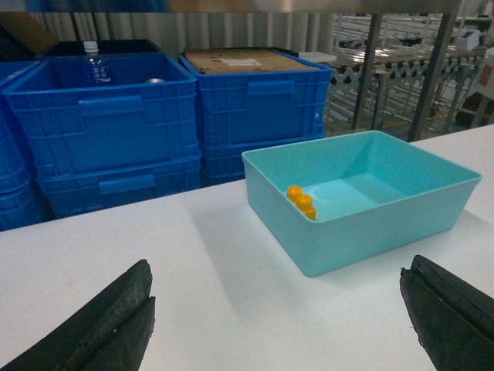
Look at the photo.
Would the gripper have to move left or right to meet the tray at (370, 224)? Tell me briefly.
Right!
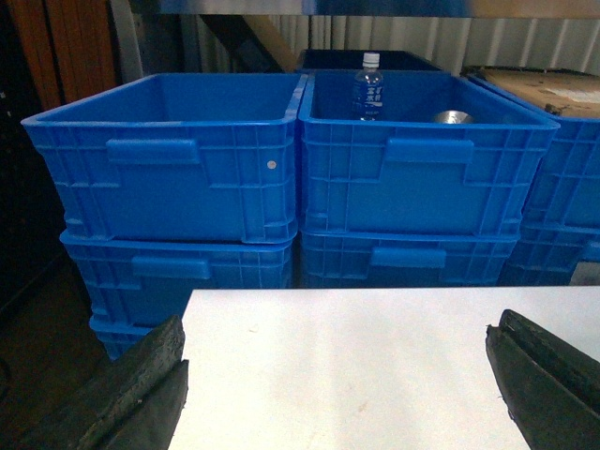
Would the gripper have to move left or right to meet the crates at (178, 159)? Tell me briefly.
Left!
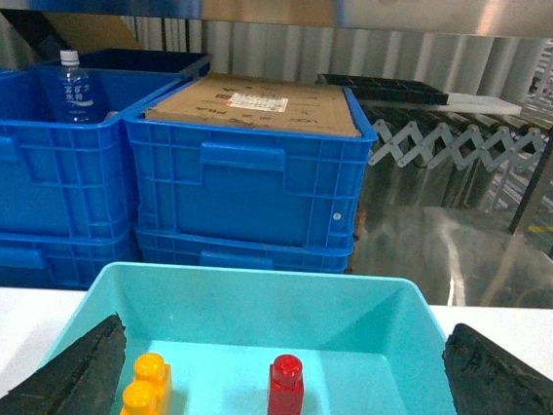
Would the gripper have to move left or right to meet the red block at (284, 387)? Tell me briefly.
Right!
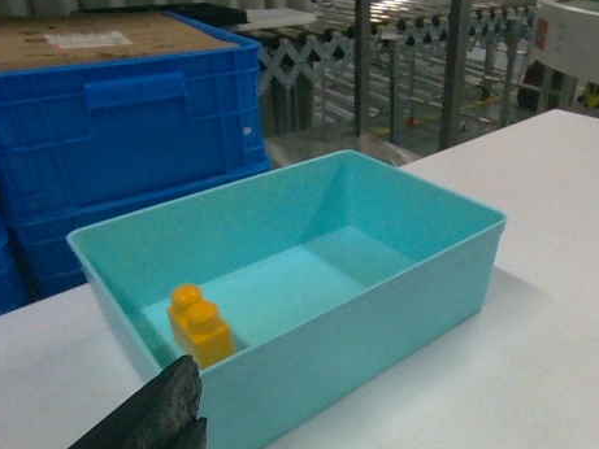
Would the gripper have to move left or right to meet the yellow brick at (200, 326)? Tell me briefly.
Left!
